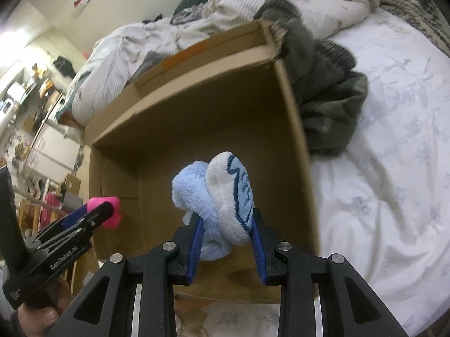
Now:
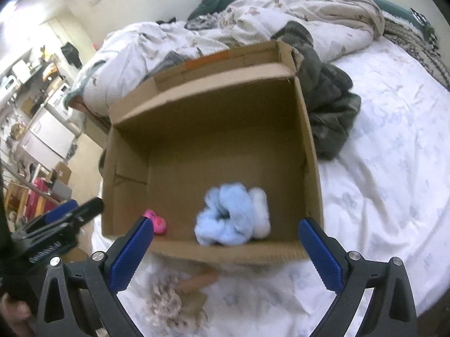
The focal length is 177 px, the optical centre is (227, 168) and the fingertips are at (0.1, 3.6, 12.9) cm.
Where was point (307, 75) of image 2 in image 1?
[297, 55]
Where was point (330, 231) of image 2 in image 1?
[337, 245]
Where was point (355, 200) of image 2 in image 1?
[368, 204]
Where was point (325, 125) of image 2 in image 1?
[327, 116]
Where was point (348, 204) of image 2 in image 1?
[360, 210]
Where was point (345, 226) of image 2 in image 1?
[356, 237]
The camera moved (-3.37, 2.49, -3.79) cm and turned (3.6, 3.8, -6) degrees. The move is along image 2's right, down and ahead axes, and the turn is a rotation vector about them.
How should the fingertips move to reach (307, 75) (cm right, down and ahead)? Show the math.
Same point in image 1: (297, 55)
Lens distortion: too large to triangulate
Depth by eye ≈ 21.5 cm
Right of the camera ≈ 11.8 cm
Down from the camera ≈ -13.9 cm
Offset = (right, down, depth) - fingertips = (11.8, -13.9, 21.5) - (0.1, 3.6, 12.9) = (11.7, -17.5, 8.6) cm
Is that point where the fingertips would close? no
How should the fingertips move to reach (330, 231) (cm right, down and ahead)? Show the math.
Same point in image 1: (337, 245)
Lens distortion: too large to triangulate
Depth by eye ≈ 20.1 cm
Right of the camera ≈ 14.1 cm
Down from the camera ≈ 8.5 cm
Offset = (right, down, depth) - fingertips = (14.1, 8.5, 20.1) - (0.1, 3.6, 12.9) = (14.0, 4.9, 7.2) cm
Is that point where the fingertips would close? no
